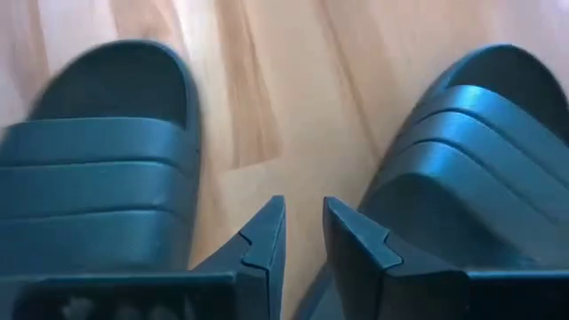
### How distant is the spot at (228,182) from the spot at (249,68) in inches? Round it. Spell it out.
Three inches

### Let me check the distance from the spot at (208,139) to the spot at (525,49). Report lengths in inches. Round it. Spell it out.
Nine inches

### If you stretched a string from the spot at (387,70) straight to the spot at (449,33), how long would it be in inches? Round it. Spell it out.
Two inches

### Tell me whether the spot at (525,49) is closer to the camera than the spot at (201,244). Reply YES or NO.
NO

